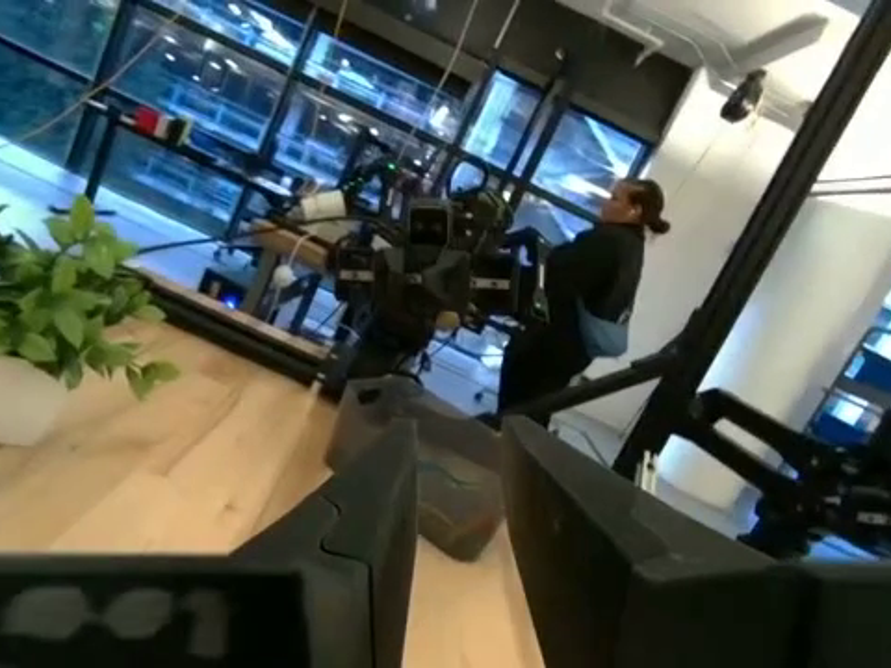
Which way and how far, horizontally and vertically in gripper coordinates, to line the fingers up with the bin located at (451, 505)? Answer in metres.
Go 0.025 metres to the right and 0.263 metres down.

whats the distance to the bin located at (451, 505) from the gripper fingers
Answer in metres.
Something like 0.441 metres.

